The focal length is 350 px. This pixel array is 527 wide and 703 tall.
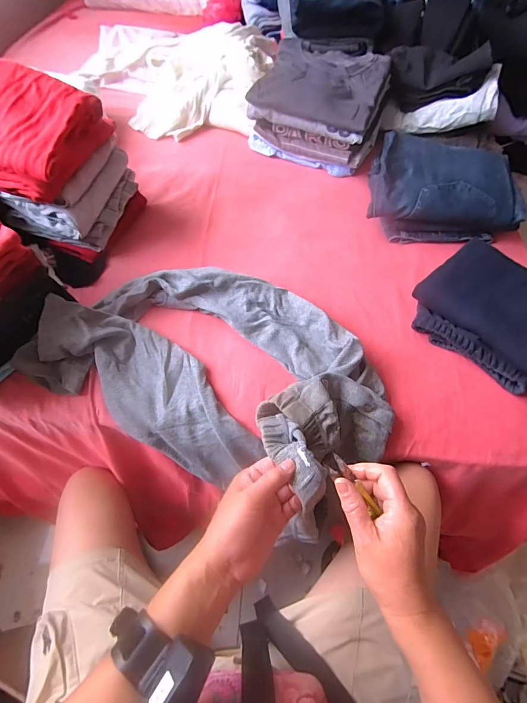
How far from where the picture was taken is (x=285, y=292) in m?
0.605

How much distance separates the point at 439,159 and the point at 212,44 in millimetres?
656

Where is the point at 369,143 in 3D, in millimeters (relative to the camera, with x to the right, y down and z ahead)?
(242, -476, 805)

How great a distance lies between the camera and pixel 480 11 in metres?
0.882

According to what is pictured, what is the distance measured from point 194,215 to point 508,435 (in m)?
0.680

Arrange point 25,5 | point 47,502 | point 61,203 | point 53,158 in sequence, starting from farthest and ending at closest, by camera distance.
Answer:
point 25,5
point 47,502
point 61,203
point 53,158

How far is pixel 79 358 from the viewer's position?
542 mm

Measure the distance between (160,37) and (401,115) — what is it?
742mm

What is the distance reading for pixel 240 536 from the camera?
0.323 metres

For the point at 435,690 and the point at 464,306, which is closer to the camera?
the point at 435,690

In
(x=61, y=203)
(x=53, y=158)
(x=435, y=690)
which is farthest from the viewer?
(x=61, y=203)

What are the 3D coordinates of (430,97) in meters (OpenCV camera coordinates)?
(0.376, -0.571, 0.790)

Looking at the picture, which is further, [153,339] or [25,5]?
[25,5]

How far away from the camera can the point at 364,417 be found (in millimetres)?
488

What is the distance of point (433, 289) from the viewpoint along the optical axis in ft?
1.894

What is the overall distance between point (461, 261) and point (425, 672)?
55.3cm

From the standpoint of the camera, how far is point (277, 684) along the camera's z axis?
341 millimetres

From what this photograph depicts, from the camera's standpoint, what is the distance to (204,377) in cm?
52.8

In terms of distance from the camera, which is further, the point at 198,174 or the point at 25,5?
the point at 25,5

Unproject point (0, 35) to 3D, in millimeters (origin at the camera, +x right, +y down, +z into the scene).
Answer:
(-813, -974, 1086)

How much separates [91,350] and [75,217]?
240mm

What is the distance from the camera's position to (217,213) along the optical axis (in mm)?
731

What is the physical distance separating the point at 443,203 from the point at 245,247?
1.249ft
